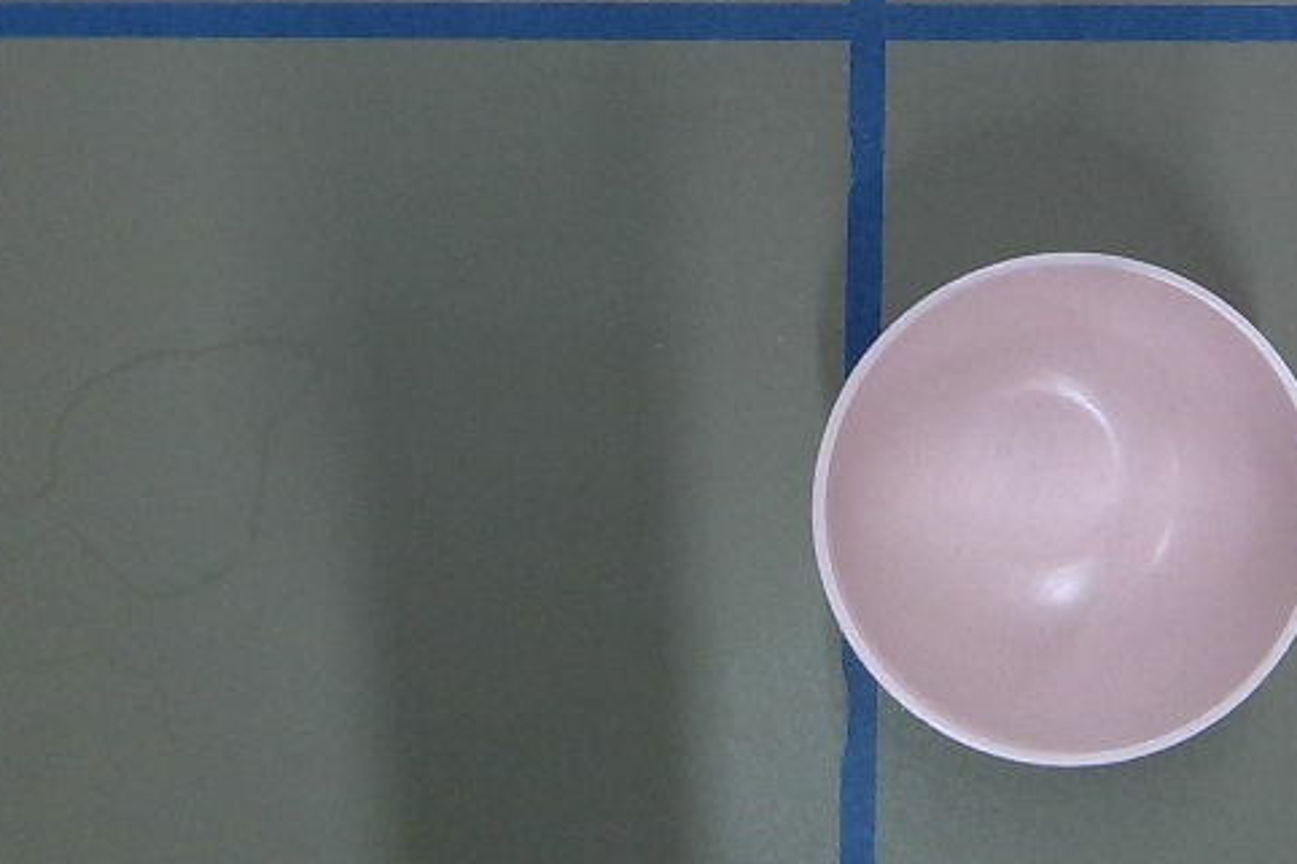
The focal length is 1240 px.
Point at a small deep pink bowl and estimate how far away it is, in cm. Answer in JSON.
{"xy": [1075, 480], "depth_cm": 34.9}
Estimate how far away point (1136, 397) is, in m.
0.34
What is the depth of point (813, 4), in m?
0.35
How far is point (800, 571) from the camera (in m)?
0.36
